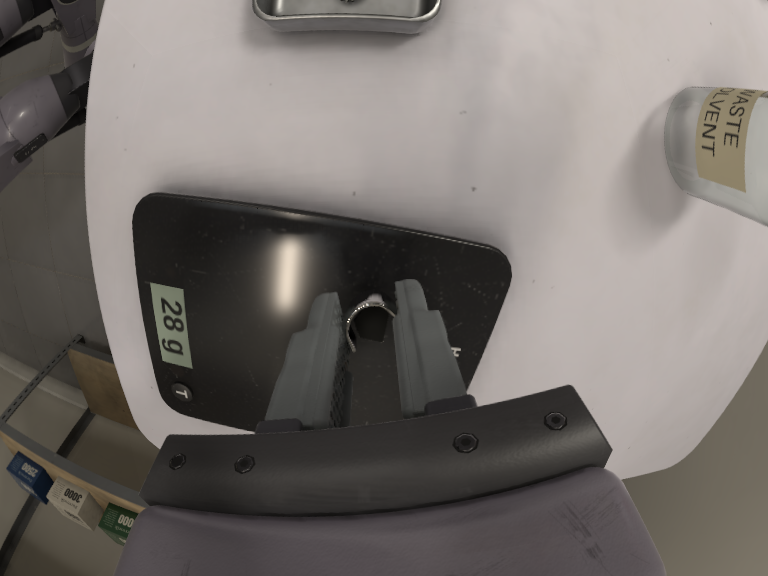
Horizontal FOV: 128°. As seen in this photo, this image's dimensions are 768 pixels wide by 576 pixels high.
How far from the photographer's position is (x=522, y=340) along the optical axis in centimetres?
22.2

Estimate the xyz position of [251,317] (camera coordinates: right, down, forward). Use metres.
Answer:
(-0.075, 0.017, 0.186)

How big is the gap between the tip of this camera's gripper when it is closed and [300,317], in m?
0.053

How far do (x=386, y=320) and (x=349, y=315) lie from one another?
0.068 ft

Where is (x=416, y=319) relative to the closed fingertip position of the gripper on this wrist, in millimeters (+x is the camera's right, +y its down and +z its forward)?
(16, -1, -39)

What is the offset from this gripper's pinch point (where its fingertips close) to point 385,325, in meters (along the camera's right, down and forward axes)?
(0.006, 0.005, 0.001)

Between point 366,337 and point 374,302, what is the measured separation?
0.026m

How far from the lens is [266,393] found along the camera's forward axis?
0.693 feet

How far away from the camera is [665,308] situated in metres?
0.218

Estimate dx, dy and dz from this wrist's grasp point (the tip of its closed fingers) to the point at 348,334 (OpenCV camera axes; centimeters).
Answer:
(-0.9, 0.8, -0.9)

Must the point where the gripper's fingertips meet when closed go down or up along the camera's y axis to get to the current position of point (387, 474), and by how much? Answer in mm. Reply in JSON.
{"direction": "down", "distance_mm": 21}

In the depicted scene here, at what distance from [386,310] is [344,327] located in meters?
0.021

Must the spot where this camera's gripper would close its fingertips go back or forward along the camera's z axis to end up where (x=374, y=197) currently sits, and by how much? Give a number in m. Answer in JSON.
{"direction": "forward", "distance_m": 0.024}

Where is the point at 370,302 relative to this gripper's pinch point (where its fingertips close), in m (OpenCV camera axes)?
(0.000, -0.006, -0.016)

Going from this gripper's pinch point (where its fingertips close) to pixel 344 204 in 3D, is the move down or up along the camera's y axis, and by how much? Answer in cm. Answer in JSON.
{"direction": "up", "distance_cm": 5.6}

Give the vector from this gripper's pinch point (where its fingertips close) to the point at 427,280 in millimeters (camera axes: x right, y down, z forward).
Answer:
(28, -15, 26)

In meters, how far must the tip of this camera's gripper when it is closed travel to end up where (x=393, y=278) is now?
0.032

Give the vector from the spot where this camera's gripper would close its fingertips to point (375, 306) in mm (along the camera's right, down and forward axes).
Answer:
(2, -3, -3)

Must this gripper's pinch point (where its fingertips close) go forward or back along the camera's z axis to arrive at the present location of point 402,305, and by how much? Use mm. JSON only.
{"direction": "back", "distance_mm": 27}

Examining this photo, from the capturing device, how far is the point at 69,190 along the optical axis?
814 millimetres
